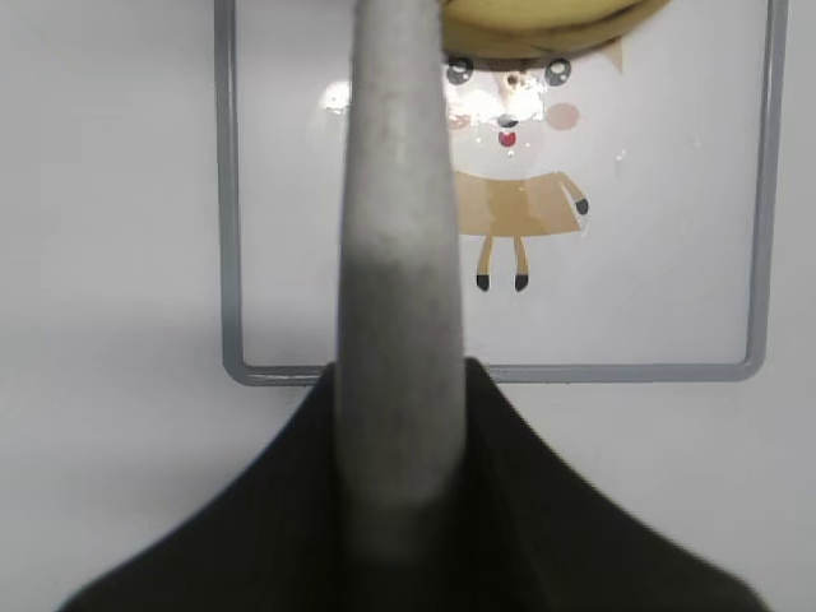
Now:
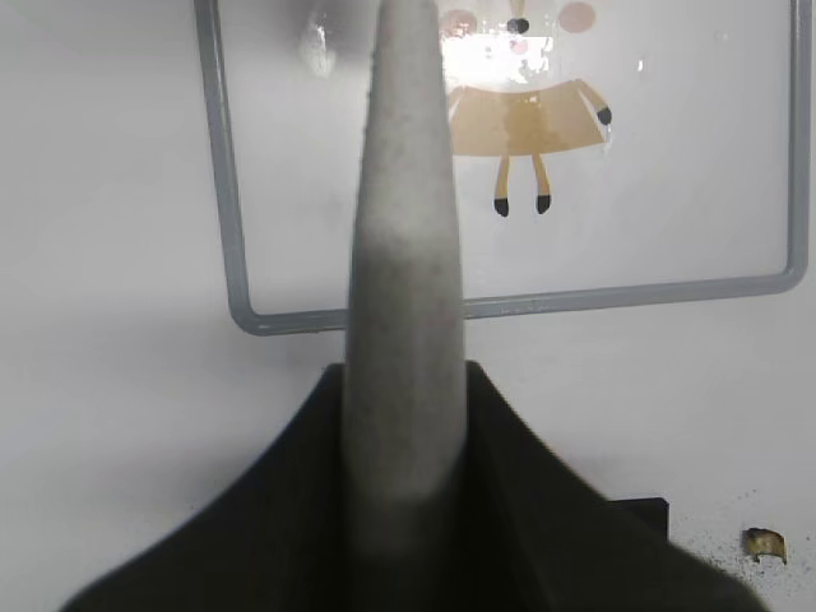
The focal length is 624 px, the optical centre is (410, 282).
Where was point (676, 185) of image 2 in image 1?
[645, 274]
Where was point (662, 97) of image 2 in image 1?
[636, 194]
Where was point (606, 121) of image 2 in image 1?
[583, 212]
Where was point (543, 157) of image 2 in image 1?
[524, 240]
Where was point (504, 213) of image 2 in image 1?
[484, 288]
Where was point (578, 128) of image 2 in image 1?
[557, 215]
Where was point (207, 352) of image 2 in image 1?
[199, 396]
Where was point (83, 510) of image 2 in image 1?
[70, 536]
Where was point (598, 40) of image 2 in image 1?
[580, 138]
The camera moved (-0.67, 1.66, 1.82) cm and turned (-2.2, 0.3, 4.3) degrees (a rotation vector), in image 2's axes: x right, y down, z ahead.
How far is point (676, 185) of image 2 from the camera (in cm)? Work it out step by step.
Same point in image 1: (645, 274)
Lens distortion: small
Corrected for the turn = (645, 274) rotated by (2.2, -0.3, -4.3) degrees = (640, 233)
Disparity in y = 233 - 185 = 48 px
Pixels from centre = 233 - 282 = -49 px
Depth = (focal length * move down - pixels from centre * move ahead) / disparity = (624 * 1.66 - (-49) * 1.82) / 48 = (1035.84 - (-89.18)) / 48 = 1125.02 / 48 = 23.4 cm
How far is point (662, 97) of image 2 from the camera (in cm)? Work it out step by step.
Same point in image 1: (636, 194)
Lens distortion: small
Corrected for the turn = (636, 194) rotated by (2.2, -0.3, -4.3) degrees = (626, 153)
Disparity in y = 153 - 97 = 56 px
Pixels from centre = 153 - 282 = -129 px
Depth = (focal length * move down - pixels from centre * move ahead) / disparity = (624 * 1.66 - (-129) * 1.82) / 56 = (1035.84 - (-234.78)) / 56 = 1270.62 / 56 = 22.7 cm
